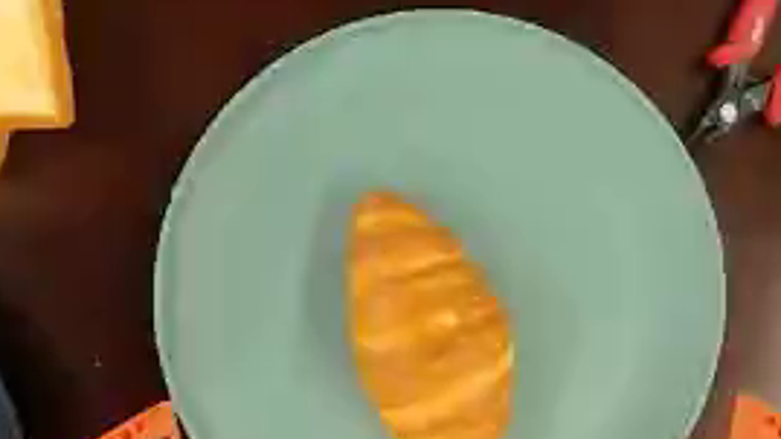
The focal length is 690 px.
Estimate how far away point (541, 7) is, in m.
0.333
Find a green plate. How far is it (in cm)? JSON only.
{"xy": [495, 120], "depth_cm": 32.5}
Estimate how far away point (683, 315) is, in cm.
33.1
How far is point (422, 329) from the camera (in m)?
0.285
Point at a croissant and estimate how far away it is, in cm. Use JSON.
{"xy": [431, 329], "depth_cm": 28.5}
